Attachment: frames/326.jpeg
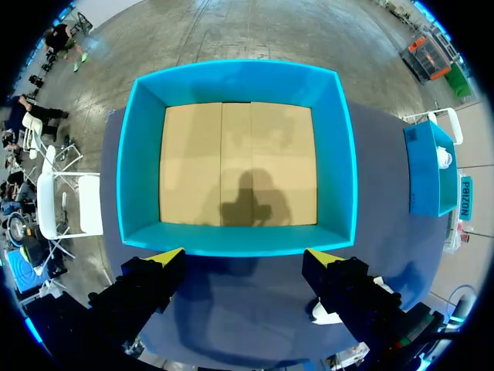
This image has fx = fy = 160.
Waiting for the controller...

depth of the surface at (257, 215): 34 cm
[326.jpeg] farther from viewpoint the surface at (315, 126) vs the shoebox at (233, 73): the surface at (315, 126)
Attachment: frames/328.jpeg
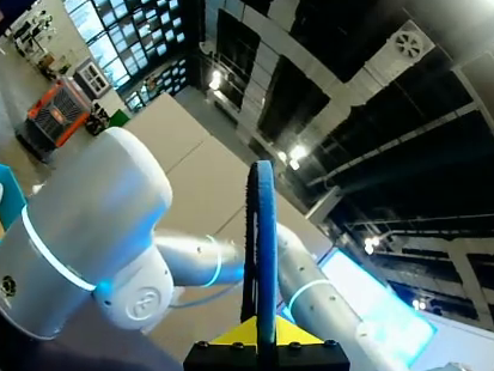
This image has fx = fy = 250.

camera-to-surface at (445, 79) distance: 334 cm
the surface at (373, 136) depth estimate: 573 cm
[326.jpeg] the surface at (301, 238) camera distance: 25 cm
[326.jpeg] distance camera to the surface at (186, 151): 34 cm
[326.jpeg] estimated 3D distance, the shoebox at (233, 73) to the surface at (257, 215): 28 cm
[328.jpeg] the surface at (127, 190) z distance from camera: 18 cm
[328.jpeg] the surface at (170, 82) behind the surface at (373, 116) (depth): 390 cm
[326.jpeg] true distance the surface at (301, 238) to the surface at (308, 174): 15 cm
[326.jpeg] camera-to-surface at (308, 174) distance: 34 cm
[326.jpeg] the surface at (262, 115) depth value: 34 cm
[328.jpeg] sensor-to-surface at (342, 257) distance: 175 cm
